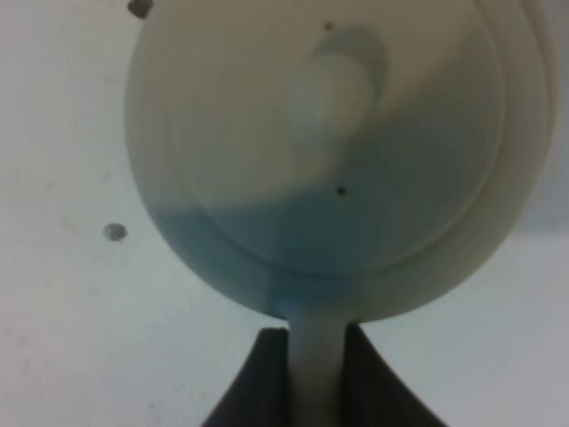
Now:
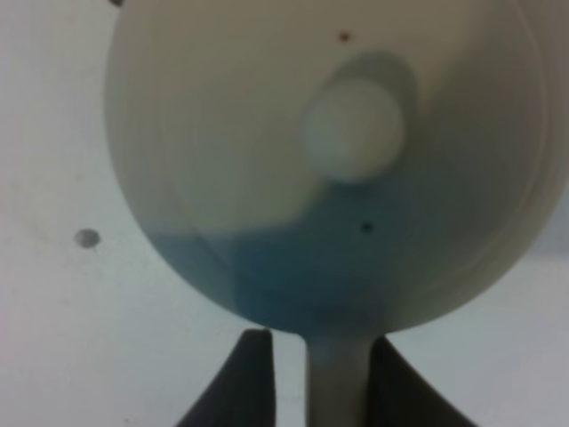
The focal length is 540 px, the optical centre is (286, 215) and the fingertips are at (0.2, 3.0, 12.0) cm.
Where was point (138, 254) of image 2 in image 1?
[161, 247]
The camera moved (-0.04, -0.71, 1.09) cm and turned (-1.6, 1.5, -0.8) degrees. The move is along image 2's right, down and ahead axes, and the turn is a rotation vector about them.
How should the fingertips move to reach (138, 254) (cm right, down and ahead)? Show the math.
Match in image 1: (161, 247)
Lens distortion: small
With the camera's turn undone = (161, 247) rotated by (1.6, -1.5, 0.8) degrees = (146, 230)
Parallax in y = 230 - 254 = -24 px
Pixels from centre = 230 - 215 = 15 px
Depth = (focal length * move down - pixels from centre * move ahead) / parallax = (540 * (-0.71) - 15 * 1.09) / (-24) = (-383.4 - 16.35) / (-24) = -399.75 / (-24) = 16.7 cm
Right of the camera = (x - centre x) * depth / focal length = (138 - 286) * 16.7 / 540 = -4.6 cm
Down from the camera = (y - centre y) * depth / focal length = (254 - 215) * 16.7 / 540 = 1.2 cm
From the fingertips = (right, down, depth) - fingertips = (-4.6, 1.2, 16.7) - (0.2, 3.0, 12.0) = (-4.8, -1.8, 4.7) cm
Between the fingers? no
